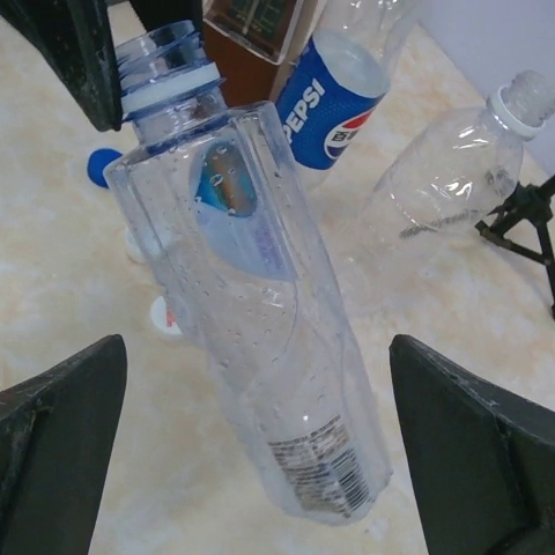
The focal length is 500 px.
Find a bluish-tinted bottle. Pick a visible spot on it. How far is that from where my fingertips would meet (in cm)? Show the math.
Where the fingertips would meet: pixel (258, 350), depth ≈ 14.9 cm
Bluish-tinted bottle: pixel (205, 184), depth ≈ 13.7 cm
Forward = object depth - fingertip depth = 13.7 - 14.9 = -1.2 cm
Right of the fingertips ≈ -1.4 cm
Down from the fingertips ≈ -4.7 cm
Distance = √(forward² + right² + down²) = √((-1.2)² + (-1.4)² + (-4.7)²) = 5.0 cm
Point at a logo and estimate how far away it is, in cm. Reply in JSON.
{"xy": [341, 135], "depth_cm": 34.8}
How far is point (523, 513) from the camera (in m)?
0.074
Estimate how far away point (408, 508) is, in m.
0.340
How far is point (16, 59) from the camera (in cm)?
40.7
